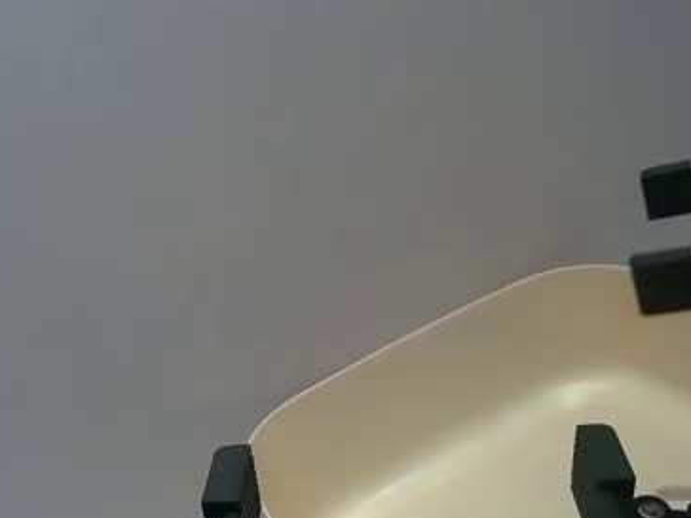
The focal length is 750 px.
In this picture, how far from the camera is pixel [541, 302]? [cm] Roughly 44.1 cm.
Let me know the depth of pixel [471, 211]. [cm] Roughly 42.1 cm.
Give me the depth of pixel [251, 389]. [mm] Roughly 388 mm.
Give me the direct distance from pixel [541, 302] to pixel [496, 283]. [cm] Roughly 3.0 cm.
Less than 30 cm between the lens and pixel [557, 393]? No.
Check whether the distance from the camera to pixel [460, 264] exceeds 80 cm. No.
